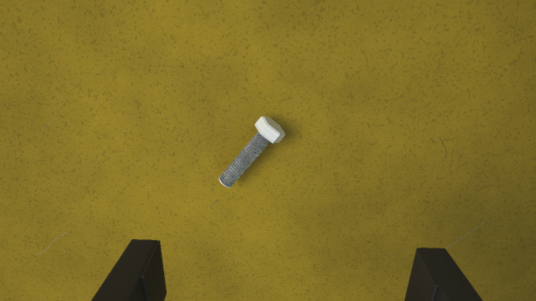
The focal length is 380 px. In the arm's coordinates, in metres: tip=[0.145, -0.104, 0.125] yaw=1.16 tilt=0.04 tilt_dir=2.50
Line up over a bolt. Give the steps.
Bolt: pixel (252, 150)
Where the gripper would land: (281, 160)
Offset right in the picture: about -0.013 m
Offset up in the picture: about 0.008 m
Picture right, in the arm's axes = (cos(yaw), sin(yaw)) = (cos(1.16), sin(1.16)) = (0.399, 0.917)
Picture up, in the arm's axes = (-sin(yaw), cos(yaw)) = (-0.917, 0.399)
Move = offset right * picture right + offset up * picture up = -0.013 * (0.399, 0.917) + 0.008 * (-0.917, 0.399) = (-0.013, -0.009) m
Goal = tip + move = (0.145, -0.104) + (-0.013, -0.009) = (0.132, -0.113) m
Distance to move = sqrt((-0.013)^2 + (-0.009)^2) = 0.016 m
Already lined up (within 0.02 m)? 0.016 < 0.02, so yes
